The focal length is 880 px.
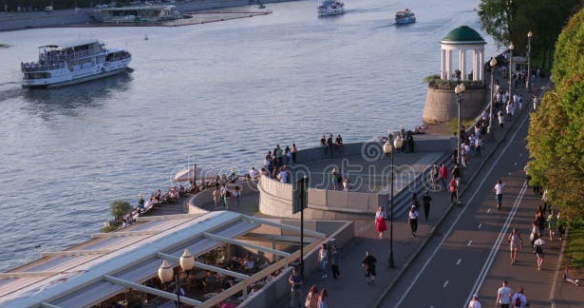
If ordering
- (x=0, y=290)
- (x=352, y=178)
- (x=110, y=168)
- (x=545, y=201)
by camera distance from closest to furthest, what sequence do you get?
(x=0, y=290), (x=545, y=201), (x=352, y=178), (x=110, y=168)

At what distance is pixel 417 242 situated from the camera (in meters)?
25.9

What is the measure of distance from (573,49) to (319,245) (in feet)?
58.6

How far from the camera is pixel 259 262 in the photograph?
24792 mm

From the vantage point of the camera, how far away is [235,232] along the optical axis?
971 inches

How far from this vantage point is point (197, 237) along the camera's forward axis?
23575 millimetres

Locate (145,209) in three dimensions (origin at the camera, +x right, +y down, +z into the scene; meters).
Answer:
(-6.15, 2.34, 37.20)

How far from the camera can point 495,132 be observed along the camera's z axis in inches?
1704

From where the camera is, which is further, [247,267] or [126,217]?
[126,217]

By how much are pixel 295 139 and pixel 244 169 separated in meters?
8.41

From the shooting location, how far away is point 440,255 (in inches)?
976

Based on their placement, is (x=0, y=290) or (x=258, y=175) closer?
(x=0, y=290)

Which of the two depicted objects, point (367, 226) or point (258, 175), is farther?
point (258, 175)

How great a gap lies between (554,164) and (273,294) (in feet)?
28.8

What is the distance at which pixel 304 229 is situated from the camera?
2629cm

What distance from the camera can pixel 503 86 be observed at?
59.6 meters

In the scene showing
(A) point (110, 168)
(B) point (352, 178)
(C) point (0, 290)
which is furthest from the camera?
(A) point (110, 168)

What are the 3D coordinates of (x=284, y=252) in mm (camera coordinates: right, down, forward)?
(-206, 2668, 23904)

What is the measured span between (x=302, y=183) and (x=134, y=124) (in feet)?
154

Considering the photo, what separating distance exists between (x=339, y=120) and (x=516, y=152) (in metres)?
27.4

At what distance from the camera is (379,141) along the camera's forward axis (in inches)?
1552

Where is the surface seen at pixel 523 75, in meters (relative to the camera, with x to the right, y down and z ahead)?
(16.53, -5.59, 62.59)

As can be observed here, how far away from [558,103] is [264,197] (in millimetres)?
11339
